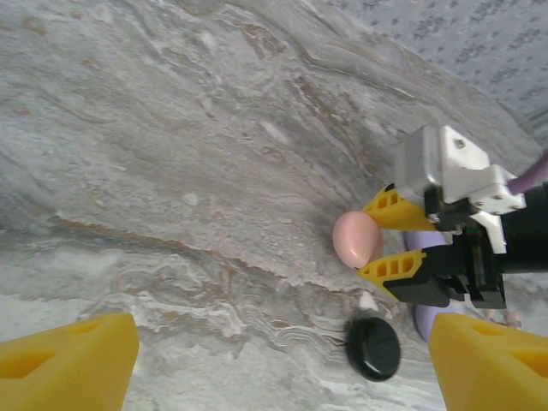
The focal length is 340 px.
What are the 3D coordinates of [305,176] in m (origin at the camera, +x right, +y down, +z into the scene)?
(0.026, -0.028, 0.322)

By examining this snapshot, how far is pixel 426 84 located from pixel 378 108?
0.167 metres

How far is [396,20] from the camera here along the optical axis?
1.746 ft

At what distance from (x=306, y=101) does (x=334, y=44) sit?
132 millimetres

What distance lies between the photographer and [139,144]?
9.76 inches

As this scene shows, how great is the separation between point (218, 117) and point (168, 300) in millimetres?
160

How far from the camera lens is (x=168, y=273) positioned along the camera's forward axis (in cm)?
22.4

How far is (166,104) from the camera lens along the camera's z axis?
0.273m

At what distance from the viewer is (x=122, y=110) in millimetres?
251

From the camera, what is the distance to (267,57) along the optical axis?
0.361m

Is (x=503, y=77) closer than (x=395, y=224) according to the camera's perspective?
No

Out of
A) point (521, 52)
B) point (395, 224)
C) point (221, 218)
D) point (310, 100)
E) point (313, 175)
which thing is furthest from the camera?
point (521, 52)

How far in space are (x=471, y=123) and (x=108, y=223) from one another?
58.7 cm

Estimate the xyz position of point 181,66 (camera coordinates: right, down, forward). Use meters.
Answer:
(-0.086, -0.123, 0.295)

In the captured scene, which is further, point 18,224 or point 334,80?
point 334,80

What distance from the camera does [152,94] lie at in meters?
0.270

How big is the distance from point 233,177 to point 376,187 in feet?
0.565

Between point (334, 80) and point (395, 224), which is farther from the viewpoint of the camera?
point (334, 80)

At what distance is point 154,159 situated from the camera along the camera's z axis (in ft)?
0.819

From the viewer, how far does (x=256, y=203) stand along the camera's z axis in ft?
0.924

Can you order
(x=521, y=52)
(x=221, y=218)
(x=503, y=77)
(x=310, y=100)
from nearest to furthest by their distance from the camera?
1. (x=221, y=218)
2. (x=310, y=100)
3. (x=521, y=52)
4. (x=503, y=77)

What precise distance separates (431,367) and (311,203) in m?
0.192

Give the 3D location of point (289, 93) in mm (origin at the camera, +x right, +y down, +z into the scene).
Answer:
(12, -119, 356)
